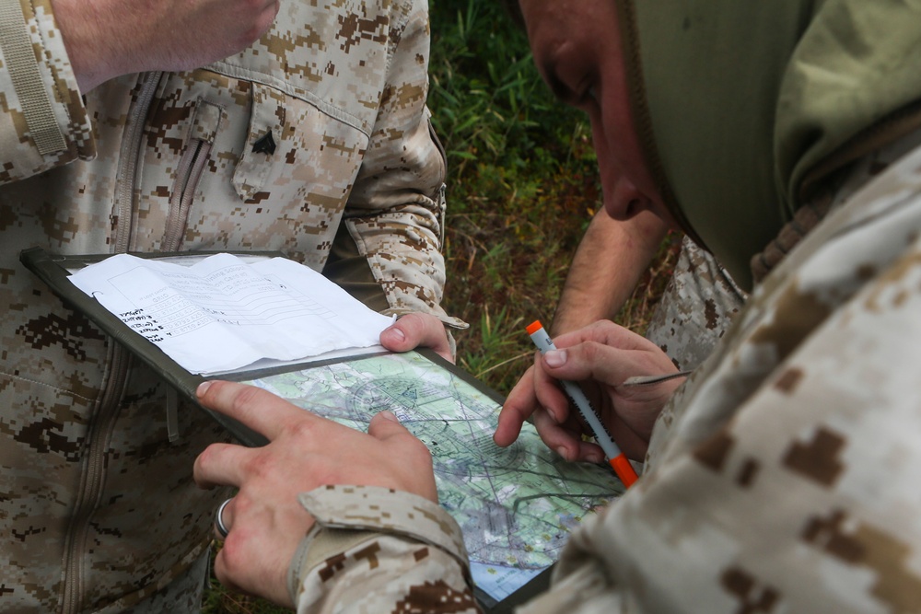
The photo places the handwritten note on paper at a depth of 76 centimeters.
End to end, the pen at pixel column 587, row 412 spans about 13 centimeters.
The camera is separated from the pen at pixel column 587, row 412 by 74 centimeters.
